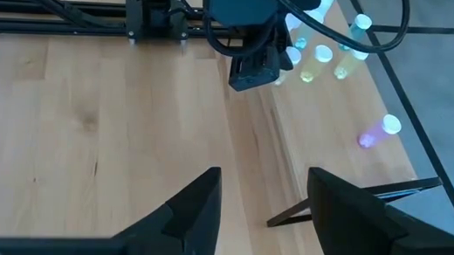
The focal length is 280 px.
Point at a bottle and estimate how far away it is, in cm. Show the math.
Location: (315, 65)
Edges: (305, 81), (327, 47)
Span in pixels = sqrt((327 - 305)^2 + (81 - 47)^2) = 40 px
Actual span: about 6.5 cm
Distance = focal length * actual span / span in pixels = 280 * 6.5 / 40 = 45.5 cm
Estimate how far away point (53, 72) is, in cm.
52.2
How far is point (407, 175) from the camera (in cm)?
41.6
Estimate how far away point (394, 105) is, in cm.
195.3
